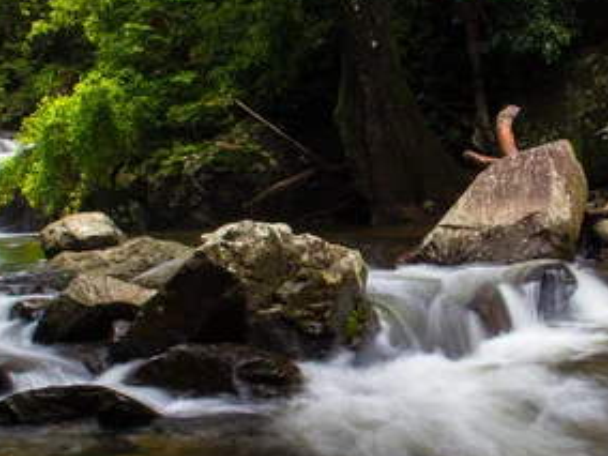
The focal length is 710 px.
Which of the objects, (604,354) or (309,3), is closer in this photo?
(604,354)

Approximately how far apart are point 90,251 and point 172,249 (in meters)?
1.26

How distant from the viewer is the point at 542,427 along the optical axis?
4.30 metres

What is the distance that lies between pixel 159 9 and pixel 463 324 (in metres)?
9.76

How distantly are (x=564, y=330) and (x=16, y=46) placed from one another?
2162 centimetres

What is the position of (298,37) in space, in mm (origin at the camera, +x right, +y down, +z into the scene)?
(-72, -3223, 12307)

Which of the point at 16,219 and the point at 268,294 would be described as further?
the point at 16,219

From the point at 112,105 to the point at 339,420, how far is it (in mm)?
9790

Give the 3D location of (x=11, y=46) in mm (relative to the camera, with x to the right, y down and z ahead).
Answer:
(-9286, -5777, 23701)

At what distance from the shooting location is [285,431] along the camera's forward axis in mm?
4284

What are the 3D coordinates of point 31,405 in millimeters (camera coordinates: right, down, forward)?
(-1688, 1108, 4500)

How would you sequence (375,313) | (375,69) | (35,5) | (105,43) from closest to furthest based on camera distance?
(375,313) → (375,69) → (105,43) → (35,5)

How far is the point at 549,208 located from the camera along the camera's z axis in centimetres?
810

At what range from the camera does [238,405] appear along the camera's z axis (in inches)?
187

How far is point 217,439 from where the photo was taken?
13.5ft

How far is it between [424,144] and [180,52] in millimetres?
5849

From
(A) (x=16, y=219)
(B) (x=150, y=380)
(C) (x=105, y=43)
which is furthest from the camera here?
(A) (x=16, y=219)

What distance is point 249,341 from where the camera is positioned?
5549mm

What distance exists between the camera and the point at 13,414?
4.46 m

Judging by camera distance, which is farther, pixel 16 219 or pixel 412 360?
pixel 16 219

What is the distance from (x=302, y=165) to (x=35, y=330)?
7585mm

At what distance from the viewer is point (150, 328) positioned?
5565 millimetres

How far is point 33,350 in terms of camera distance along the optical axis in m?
6.05
